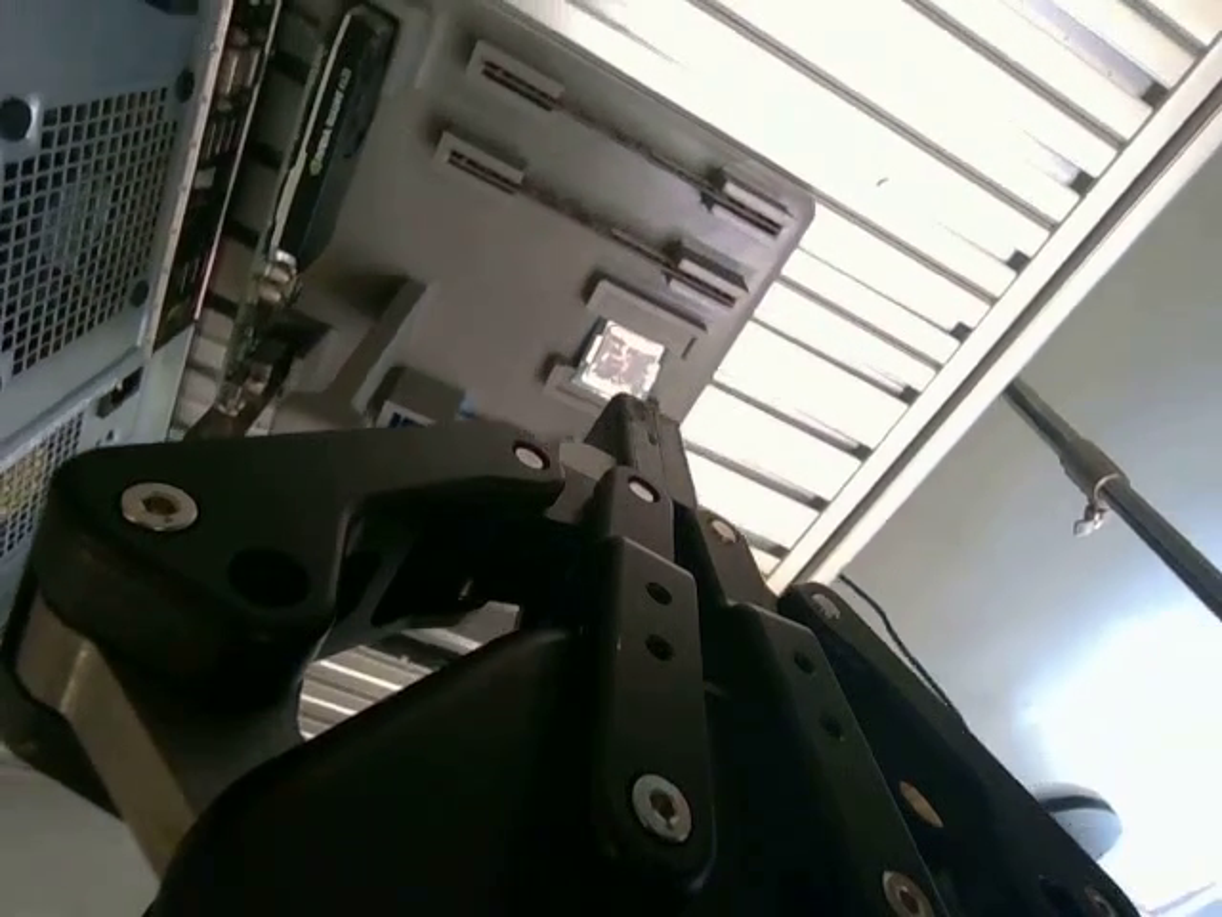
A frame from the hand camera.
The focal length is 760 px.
(1) Give your best guess for how wide the square silver processor chip is. Report lengths in m. Reply in plain English.
Solution: Best guess: 0.035 m.
(2) Could you estimate how far the square silver processor chip is from the camera (m)? Reply in plain English.
Solution: The square silver processor chip sits about 0.364 m away.
